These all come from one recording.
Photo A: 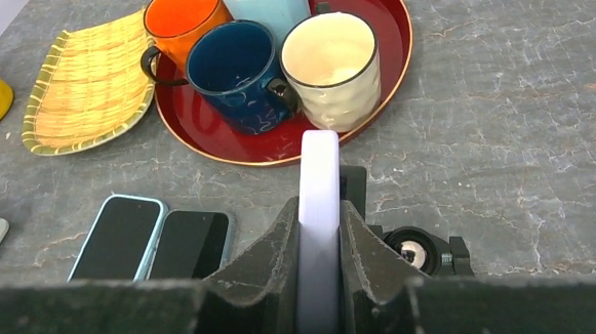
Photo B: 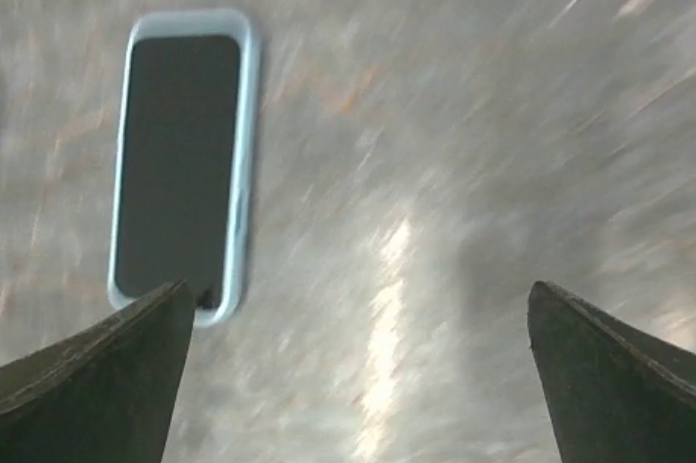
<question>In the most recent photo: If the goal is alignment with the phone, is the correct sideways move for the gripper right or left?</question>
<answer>left</answer>
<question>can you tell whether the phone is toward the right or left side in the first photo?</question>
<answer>left</answer>
